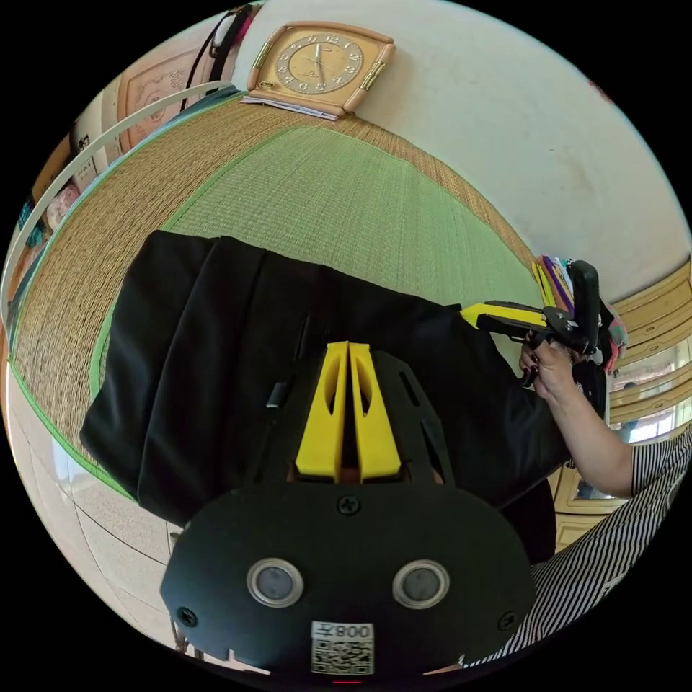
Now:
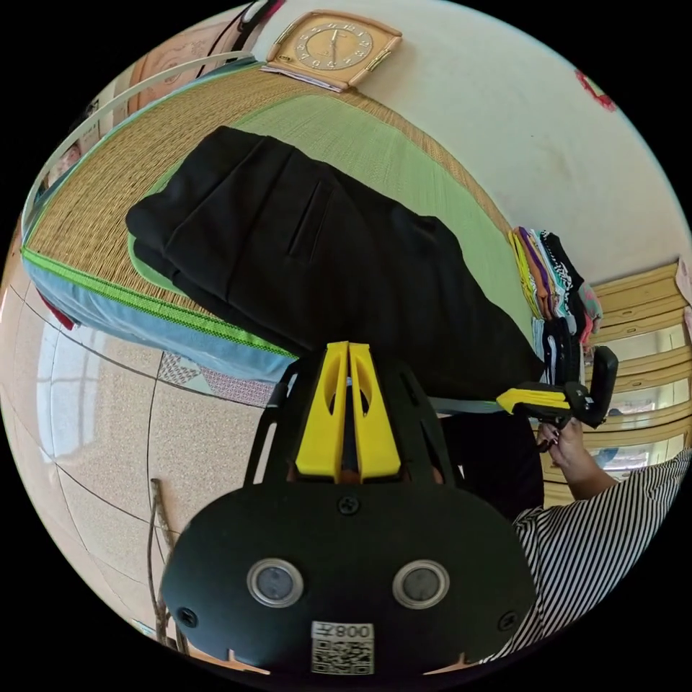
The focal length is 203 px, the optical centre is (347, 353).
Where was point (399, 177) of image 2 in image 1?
[416, 237]
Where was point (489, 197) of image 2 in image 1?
[508, 223]
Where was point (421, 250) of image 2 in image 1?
[447, 364]
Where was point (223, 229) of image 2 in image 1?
[184, 464]
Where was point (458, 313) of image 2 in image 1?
[485, 428]
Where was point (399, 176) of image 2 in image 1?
[416, 235]
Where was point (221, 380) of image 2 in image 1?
hidden
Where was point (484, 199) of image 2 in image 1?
[505, 228]
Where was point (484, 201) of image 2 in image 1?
[505, 232]
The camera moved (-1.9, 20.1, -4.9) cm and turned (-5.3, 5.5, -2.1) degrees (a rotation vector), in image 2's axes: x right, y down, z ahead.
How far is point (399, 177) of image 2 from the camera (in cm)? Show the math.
Same point in image 1: (416, 237)
Lens distortion: too large to triangulate
Depth: about 42.0 cm
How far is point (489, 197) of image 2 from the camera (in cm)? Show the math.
Same point in image 1: (508, 223)
Lens distortion: too large to triangulate
Depth: about 86.2 cm
